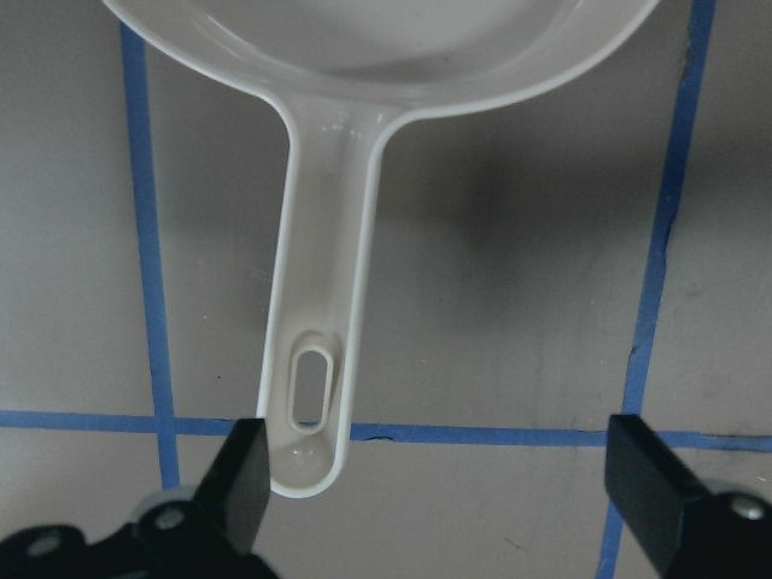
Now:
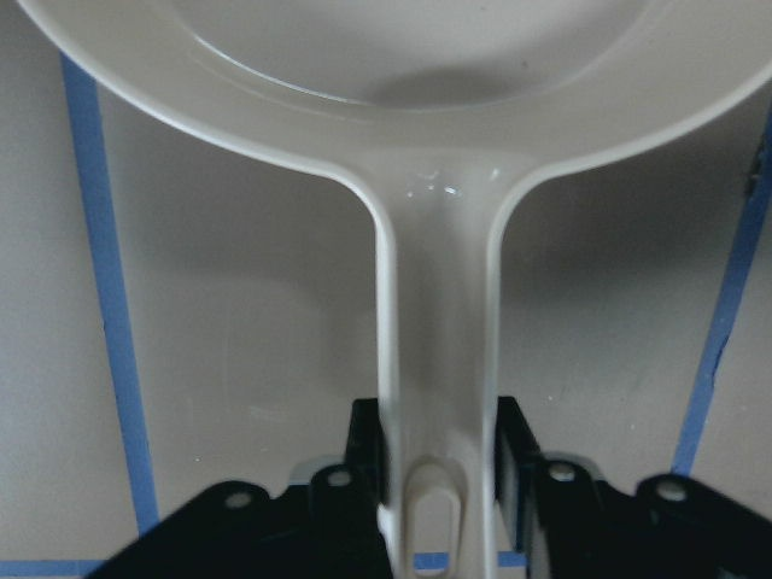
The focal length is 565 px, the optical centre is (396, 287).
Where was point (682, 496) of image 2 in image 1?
on the gripper
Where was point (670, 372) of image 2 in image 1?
[624, 247]
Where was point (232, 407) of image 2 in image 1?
[236, 266]
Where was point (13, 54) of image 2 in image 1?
out of view
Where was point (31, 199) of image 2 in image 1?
[82, 72]
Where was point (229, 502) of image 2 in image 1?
on the gripper
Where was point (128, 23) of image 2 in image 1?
out of view
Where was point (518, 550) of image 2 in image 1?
on the gripper
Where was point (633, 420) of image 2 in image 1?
[593, 294]
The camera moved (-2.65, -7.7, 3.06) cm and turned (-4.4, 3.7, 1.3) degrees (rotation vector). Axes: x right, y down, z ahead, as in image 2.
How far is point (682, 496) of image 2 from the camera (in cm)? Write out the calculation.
Same point in image 1: it moves with the camera, so can't triangulate
Depth: about 10.1 cm
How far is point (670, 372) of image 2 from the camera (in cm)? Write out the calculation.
Same point in image 1: (624, 247)
Lens distortion: small
Without the rotation = (624, 247) rotated by (4.4, -3.7, -1.3) degrees = (583, 200)
Shift in y = 200 - 372 = -172 px
Pixels from centre = 200 - 287 = -87 px
Depth = (focal length * move down - pixels from centre * move ahead) / shift = (565 * (-7.7) - (-87) * 3.06) / (-172) = (-4350.5 - (-266.22)) / (-172) = -4084.28 / (-172) = 23.7 cm
